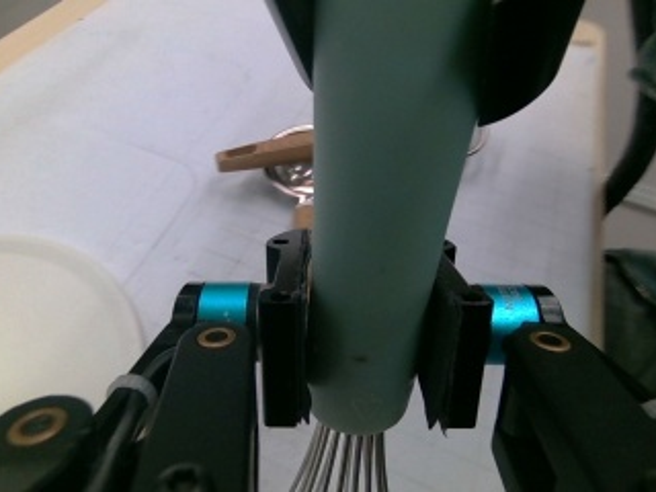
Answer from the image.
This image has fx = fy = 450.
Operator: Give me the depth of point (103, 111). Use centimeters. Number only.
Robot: 36.0
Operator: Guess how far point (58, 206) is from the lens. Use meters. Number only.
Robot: 0.299
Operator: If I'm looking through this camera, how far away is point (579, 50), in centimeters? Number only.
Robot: 48.2
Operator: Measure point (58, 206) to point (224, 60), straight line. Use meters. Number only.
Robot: 0.209
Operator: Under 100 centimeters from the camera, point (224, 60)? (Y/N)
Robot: Y
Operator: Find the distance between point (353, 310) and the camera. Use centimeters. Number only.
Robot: 8.2
